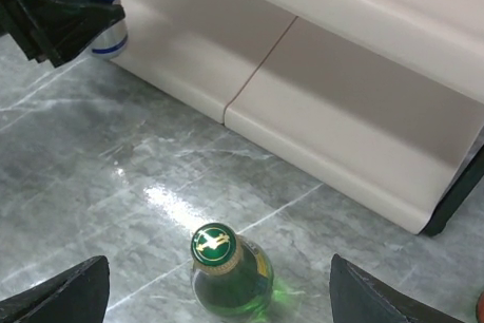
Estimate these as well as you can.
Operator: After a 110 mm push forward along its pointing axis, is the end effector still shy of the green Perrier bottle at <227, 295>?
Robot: No.
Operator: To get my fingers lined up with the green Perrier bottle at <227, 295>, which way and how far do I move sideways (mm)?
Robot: 2 mm right.
